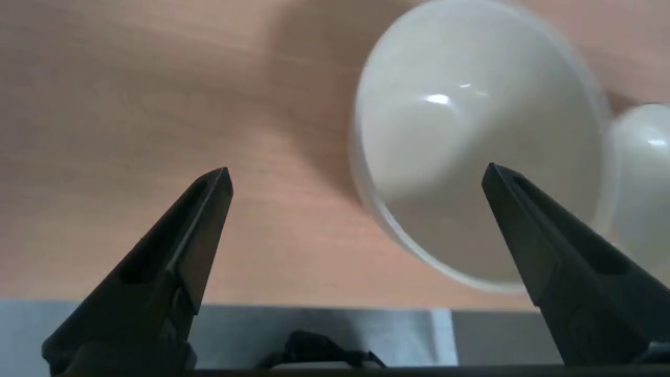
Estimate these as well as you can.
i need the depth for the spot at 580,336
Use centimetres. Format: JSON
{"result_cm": 7.7}
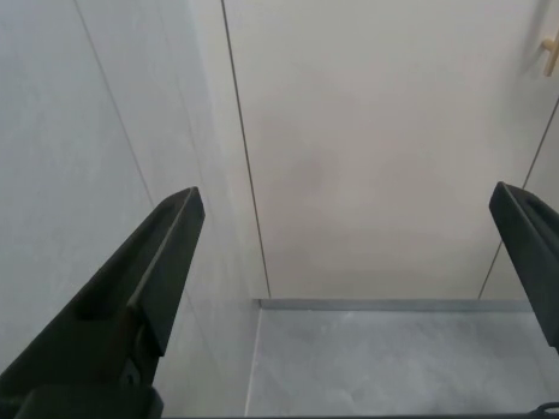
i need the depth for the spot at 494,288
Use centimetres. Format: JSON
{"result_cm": 70.4}
